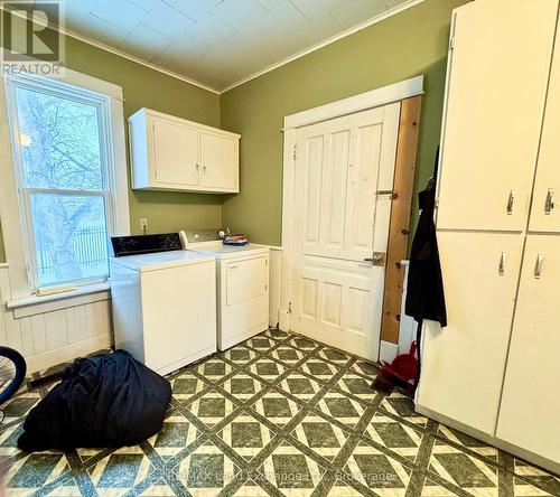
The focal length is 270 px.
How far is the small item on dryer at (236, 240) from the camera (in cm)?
287.2
